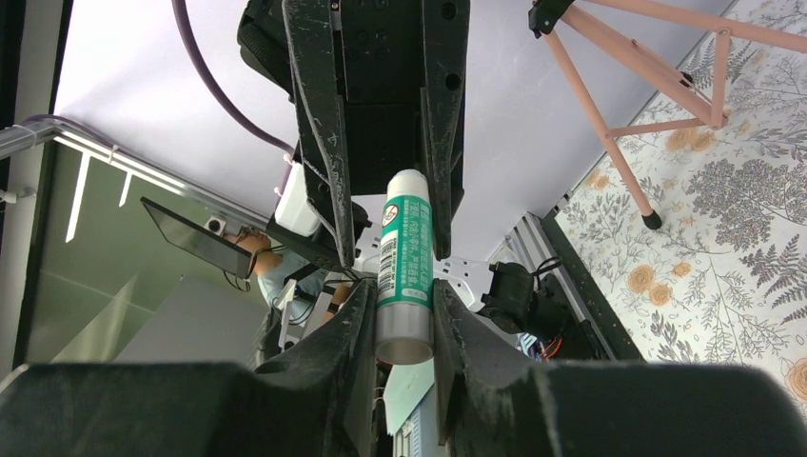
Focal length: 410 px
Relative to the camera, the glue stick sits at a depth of 12 cm.
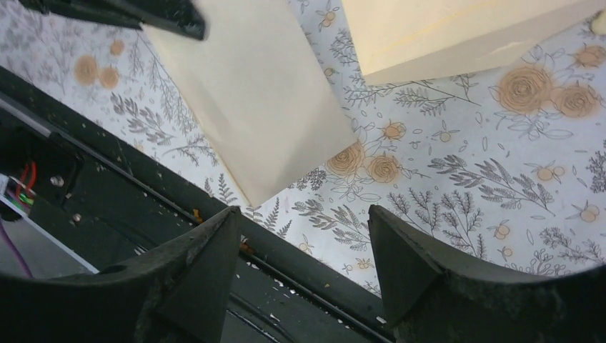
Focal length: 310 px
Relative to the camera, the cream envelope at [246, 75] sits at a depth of 19 cm.
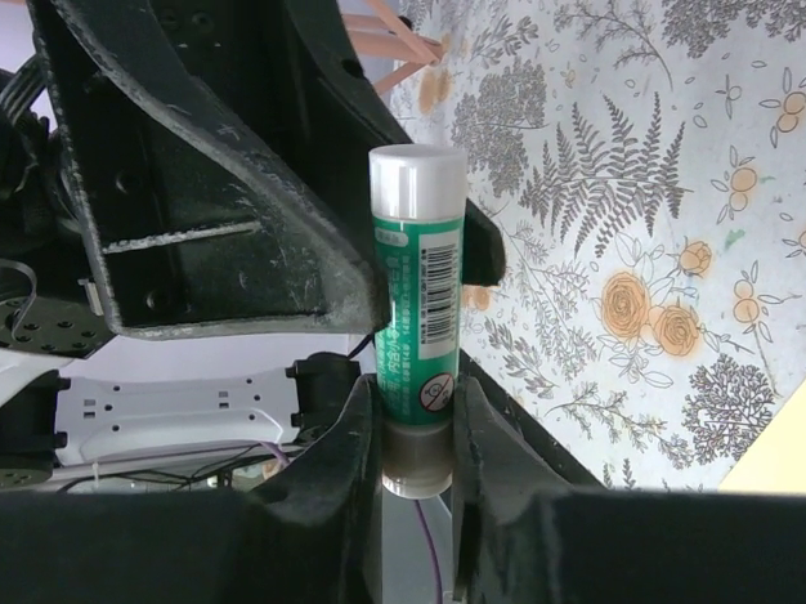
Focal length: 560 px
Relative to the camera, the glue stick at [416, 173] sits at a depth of 10 cm.
